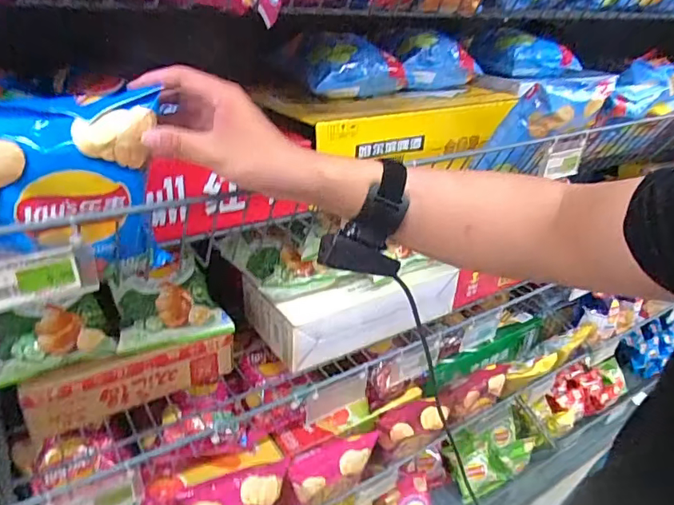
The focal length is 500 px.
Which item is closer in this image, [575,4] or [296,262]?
[296,262]

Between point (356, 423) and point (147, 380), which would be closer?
point (147, 380)

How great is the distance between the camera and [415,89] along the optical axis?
2.656 ft

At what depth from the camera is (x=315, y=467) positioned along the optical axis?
0.797 meters

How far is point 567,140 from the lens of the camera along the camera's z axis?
0.704 metres

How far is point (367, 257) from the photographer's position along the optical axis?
439 mm

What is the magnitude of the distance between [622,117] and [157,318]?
0.753 m

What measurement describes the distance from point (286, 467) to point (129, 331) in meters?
0.320

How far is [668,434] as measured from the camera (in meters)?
0.340

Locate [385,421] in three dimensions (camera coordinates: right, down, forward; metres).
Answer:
(0.084, 0.292, 0.870)

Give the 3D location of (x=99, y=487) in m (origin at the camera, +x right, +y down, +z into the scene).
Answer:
(-0.250, 0.247, 0.530)

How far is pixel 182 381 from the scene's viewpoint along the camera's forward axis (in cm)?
76.0

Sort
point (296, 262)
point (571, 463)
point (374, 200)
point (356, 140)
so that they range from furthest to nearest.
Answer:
point (571, 463) > point (296, 262) > point (356, 140) > point (374, 200)

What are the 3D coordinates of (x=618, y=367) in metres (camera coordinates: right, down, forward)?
(0.882, 0.360, 1.578)

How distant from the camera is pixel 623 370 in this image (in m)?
1.620

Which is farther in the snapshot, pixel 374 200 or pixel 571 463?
pixel 571 463

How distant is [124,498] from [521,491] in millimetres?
1092

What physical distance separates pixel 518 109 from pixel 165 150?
0.495 m

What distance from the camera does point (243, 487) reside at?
0.749 meters

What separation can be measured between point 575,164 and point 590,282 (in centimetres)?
39.4

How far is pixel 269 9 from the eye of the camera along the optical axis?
445 millimetres

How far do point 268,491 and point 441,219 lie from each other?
55.0 cm

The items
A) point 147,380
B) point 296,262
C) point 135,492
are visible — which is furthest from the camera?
point 296,262
